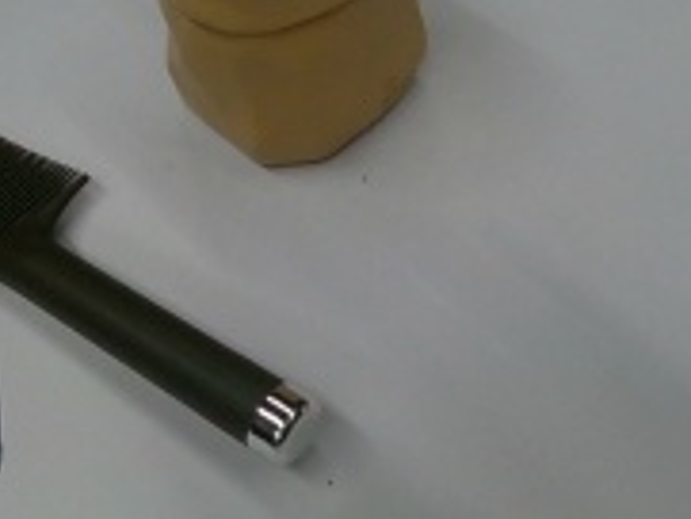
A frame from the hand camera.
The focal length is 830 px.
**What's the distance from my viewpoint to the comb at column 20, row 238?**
0.247 metres.

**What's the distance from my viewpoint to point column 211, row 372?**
0.212 metres.

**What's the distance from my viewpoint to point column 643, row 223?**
0.252 metres.

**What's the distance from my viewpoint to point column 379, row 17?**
0.244 metres.

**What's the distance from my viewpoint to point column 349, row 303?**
0.242 metres.

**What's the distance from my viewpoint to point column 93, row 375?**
0.233 metres.

